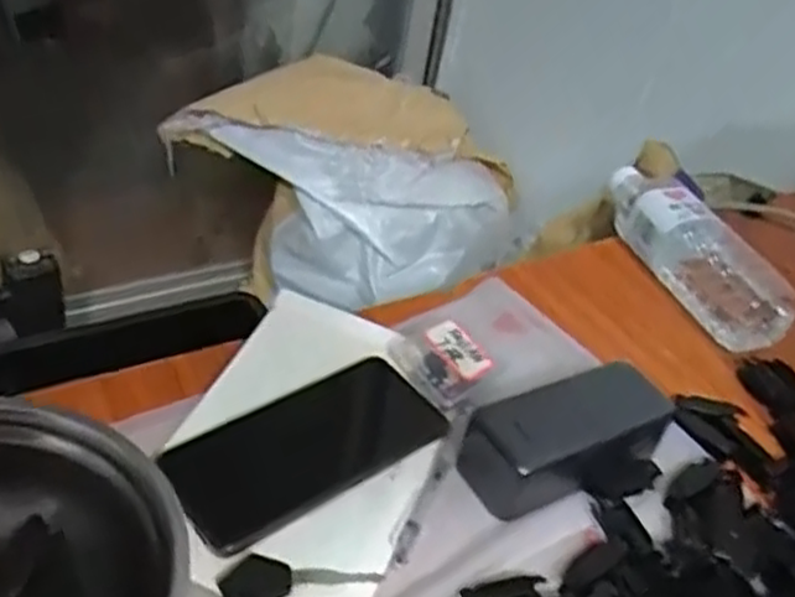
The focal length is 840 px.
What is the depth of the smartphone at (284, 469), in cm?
50.9
